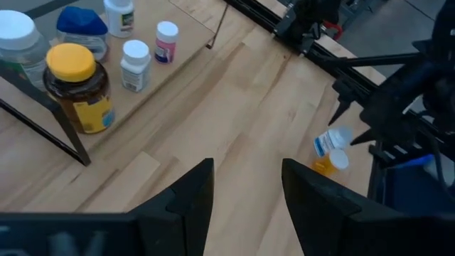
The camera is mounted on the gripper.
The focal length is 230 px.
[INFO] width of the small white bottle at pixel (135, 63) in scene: 1.8 in
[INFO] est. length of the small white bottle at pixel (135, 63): 3.5 in
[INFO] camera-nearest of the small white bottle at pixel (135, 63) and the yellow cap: The yellow cap
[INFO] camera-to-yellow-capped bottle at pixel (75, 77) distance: 10.4 in
